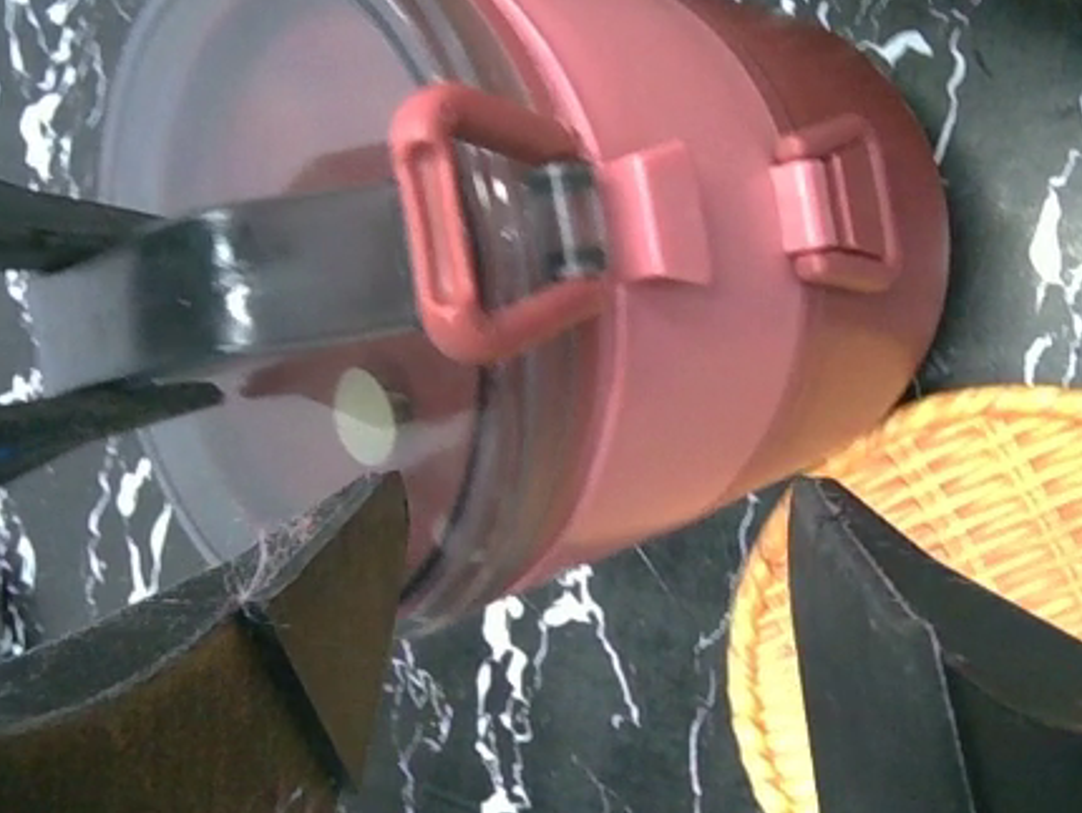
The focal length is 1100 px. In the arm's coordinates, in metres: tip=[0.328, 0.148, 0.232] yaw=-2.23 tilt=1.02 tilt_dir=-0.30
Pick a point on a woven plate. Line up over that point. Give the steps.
Woven plate: at (1063, 494)
Going straight down, the gripper lands at: (946, 459)
Offset right in the picture ≈ 0.032 m
Offset up in the picture ≈ -0.010 m
Picture right, in the arm's axes = (cos(yaw), sin(yaw)) = (cos(-2.23), sin(-2.23)) = (-0.612, -0.790)
Picture up, in the arm's axes = (-sin(yaw), cos(yaw)) = (0.790, -0.612)
Move = offset right × picture right + offset up × picture up = 0.032 × (-0.612, -0.790) + (-0.010) × (0.790, -0.612) = (-0.027, -0.019) m
Target = tip + move = (0.328, 0.148) + (-0.027, -0.019) = (0.301, 0.129) m
Length of the move = √((-0.027)² + (-0.019)²) = 0.033 m
Already lined up (within 0.02 m)? 0.033 ≥ 0.02, so no
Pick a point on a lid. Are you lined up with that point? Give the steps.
Lid: at (300, 31)
Going straight down, the gripper lands at: (946, 459)
Offset right in the picture ≈ -0.076 m
Offset up in the picture ≈ 0.084 m
Picture right, in the arm's axes = (cos(yaw), sin(yaw)) = (cos(-2.23), sin(-2.23)) = (-0.612, -0.790)
Picture up, in the arm's axes = (-sin(yaw), cos(yaw)) = (0.790, -0.612)
Move = offset right × picture right + offset up × picture up = -0.076 × (-0.612, -0.790) + 0.084 × (0.790, -0.612) = (0.113, 0.009) m
Target = tip + move = (0.328, 0.148) + (0.113, 0.009) = (0.441, 0.157) m
Length of the move = √(0.113² + 0.009²) = 0.113 m
Lined up (within 0.02 m)? 0.113 ≥ 0.02, so no
